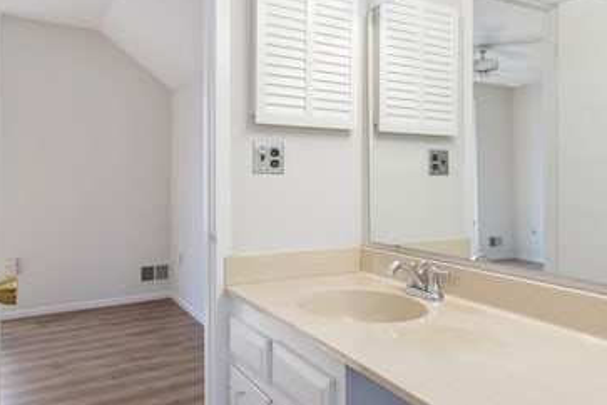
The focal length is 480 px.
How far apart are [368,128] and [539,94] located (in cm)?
72

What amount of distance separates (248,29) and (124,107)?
10.5ft

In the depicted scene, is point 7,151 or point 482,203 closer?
point 482,203

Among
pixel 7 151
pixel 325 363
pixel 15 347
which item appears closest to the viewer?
pixel 325 363

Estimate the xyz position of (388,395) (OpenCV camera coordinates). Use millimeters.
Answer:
(195, 428, 1059)

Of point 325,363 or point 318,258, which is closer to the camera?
point 325,363

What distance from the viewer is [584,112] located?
3.68 feet

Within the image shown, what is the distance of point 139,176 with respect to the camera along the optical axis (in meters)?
4.61

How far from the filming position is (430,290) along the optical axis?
142 cm

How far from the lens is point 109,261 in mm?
4509

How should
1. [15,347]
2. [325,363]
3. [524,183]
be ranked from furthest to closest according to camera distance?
[15,347], [524,183], [325,363]

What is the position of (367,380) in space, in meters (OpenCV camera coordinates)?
(0.14, 0.38, 1.02)

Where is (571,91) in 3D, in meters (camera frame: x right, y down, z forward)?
(0.70, -0.29, 1.15)

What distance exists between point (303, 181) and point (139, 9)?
2485 millimetres

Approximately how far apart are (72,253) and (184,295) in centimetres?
100

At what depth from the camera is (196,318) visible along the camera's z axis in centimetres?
397

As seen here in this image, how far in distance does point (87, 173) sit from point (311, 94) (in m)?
3.29

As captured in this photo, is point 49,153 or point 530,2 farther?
point 49,153

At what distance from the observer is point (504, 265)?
1.33 m

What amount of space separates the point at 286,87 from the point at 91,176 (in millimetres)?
3274

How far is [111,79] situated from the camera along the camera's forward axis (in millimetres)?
4442

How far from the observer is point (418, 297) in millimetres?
1432

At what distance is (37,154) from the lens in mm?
4250
